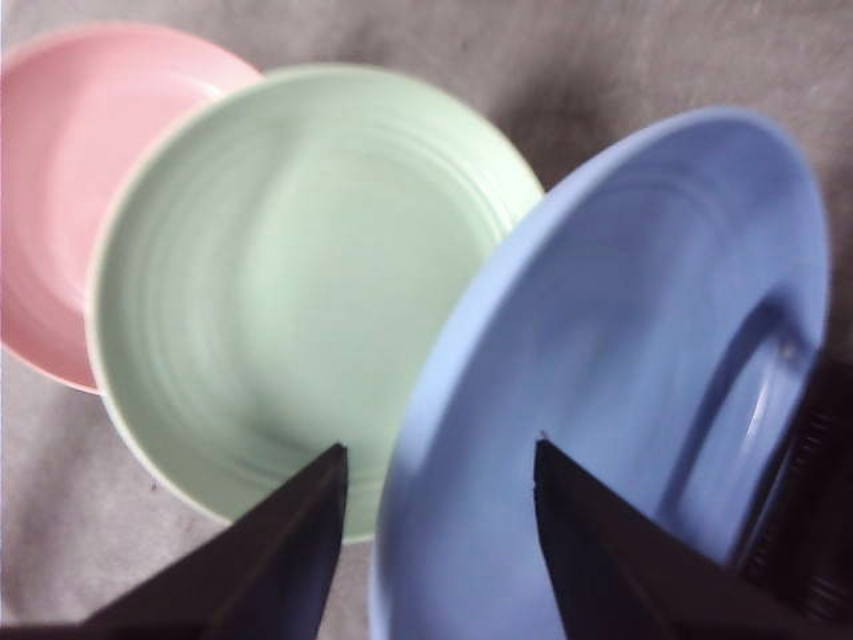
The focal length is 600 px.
Query: How much do I need to move up or down, in my own frame, to center the gripper on the pink plate near <93, 92>? Use a full sentence.
Result: In tool coordinates, the vertical delta from the gripper's pointing axis to the pink plate near <93, 92> is 68 mm up.
Query: How far do the fingertips need to slide left or right to match up with the top plate near <295, 250>? Use a full sentence.
Result: The sideways correction needed to align the end effector with the top plate near <295, 250> is 62 mm to the left.
Query: Looking down the gripper's axis, how far ahead of the tips is the top plate near <295, 250>? Use a full sentence.
Result: Along where the gripper points, the separation between its tips and the top plate near <295, 250> is 150 mm.
Query: Should the TCP slide left or right to align with the pink plate near <93, 92>? Use a full sentence.
Result: Relative to the gripper, the pink plate near <93, 92> is on the left.
